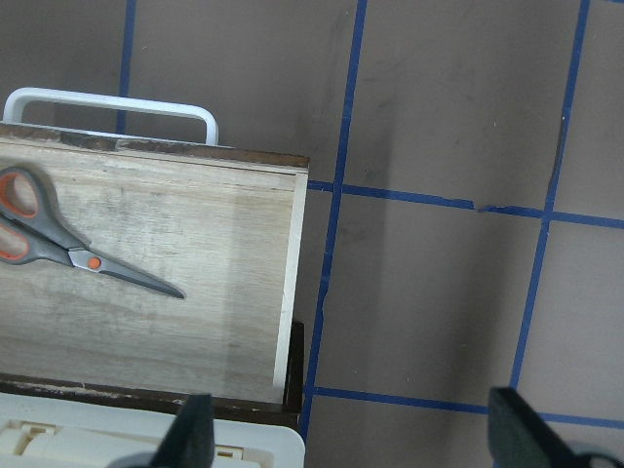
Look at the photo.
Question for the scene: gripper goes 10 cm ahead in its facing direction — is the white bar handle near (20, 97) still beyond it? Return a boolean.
True
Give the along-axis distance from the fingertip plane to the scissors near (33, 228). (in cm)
Around 23.3 cm to go.
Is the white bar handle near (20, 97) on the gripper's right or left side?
The white bar handle near (20, 97)? left.
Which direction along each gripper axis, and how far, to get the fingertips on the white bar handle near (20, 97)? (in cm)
It's 24.6 cm left, 14.9 cm up and 21.2 cm forward in the gripper's frame.
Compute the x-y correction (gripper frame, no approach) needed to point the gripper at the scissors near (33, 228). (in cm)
To center the scissors near (33, 228) on the tool axis, the gripper moves 25.5 cm left and 4.2 cm up.
